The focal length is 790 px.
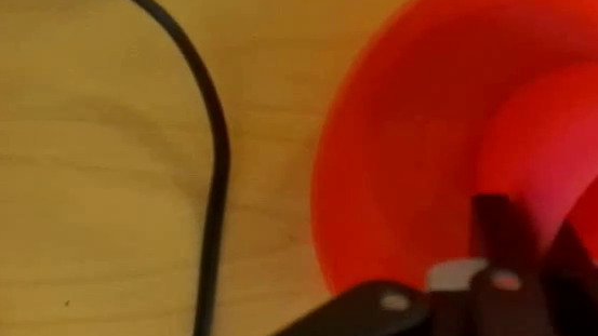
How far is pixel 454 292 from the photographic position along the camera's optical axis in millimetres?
131

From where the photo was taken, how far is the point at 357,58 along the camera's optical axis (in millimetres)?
227

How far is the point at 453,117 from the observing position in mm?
228

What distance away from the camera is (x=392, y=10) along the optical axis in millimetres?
223

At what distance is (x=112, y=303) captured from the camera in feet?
0.807

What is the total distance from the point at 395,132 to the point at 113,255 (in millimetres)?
92

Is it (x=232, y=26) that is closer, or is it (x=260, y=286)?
(x=232, y=26)

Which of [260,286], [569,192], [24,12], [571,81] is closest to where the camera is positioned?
[569,192]

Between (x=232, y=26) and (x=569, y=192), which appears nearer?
(x=569, y=192)

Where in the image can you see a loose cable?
(217, 164)

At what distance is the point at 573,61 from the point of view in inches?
8.73

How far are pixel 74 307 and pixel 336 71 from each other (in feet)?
0.351

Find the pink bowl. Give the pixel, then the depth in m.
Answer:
(400, 119), 0.227 m

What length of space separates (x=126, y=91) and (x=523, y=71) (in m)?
0.113

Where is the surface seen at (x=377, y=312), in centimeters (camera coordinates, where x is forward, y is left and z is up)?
(11.6, -1.2, -2.1)

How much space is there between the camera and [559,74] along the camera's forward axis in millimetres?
213

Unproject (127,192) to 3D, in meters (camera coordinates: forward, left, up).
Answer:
(0.237, 0.049, -0.007)

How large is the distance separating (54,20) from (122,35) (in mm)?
18

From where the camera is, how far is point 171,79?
0.228 metres
